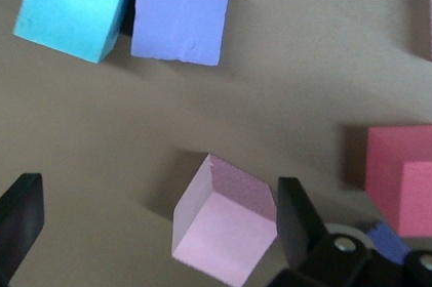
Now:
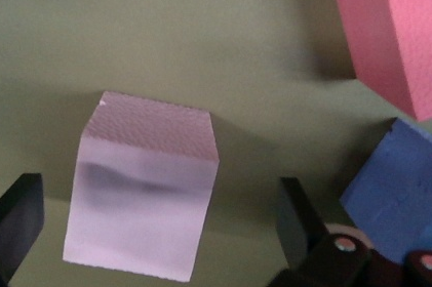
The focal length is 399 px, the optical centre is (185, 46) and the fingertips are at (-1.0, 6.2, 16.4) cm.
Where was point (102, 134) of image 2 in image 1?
[221, 192]
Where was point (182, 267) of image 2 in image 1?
[238, 278]
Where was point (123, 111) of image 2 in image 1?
[224, 174]
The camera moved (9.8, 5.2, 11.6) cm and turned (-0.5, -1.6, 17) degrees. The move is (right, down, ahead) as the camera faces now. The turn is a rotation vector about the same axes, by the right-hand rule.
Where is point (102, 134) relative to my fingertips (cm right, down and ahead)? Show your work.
Match in image 1: (221, 192)
Lens distortion: small
Without the rotation = (221, 192) rotated by (0.5, 1.6, -17) degrees = (273, 170)
Shift in x = 273 - 102 = 171 px
Pixels from centre = 273 - 185 = 88 px
Depth = (focal length * move right - pixels from centre * move ahead) / shift = (399 * 9.8 - 88 * 11.6) / 171 = (3910.2 - 1020.8) / 171 = 2889.4 / 171 = 16.9 cm
Right of the camera = (x - centre x) * depth / focal length = (102 - 185) * 16.9 / 399 = -3.5 cm
Down from the camera = (y - centre y) * depth / focal length = (134 - 46) * 16.9 / 399 = 3.7 cm
Offset = (right, down, depth) - fingertips = (-3.5, 3.7, 16.9) - (-1.0, 6.2, 16.4) = (-2.5, -2.5, 0.5) cm
Between the fingers? no
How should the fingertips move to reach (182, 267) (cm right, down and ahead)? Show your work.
Match in image 1: (238, 278)
Lens distortion: small
Without the rotation = (238, 278) rotated by (0.5, 1.6, -17) degrees = (314, 248)
Shift in x = 314 - 182 = 132 px
Pixels from centre = 314 - 185 = 129 px
Depth = (focal length * move right - pixels from centre * move ahead) / shift = (399 * 9.8 - 129 * 11.6) / 132 = (3910.2 - 1496.4) / 132 = 2413.8 / 132 = 18.3 cm
Right of the camera = (x - centre x) * depth / focal length = (182 - 185) * 18.3 / 399 = -0.1 cm
Down from the camera = (y - centre y) * depth / focal length = (267 - 46) * 18.3 / 399 = 10.1 cm
Offset = (right, down, depth) - fingertips = (-0.1, 10.1, 18.3) - (-1.0, 6.2, 16.4) = (0.9, 3.9, 1.9) cm
Between the fingers? no
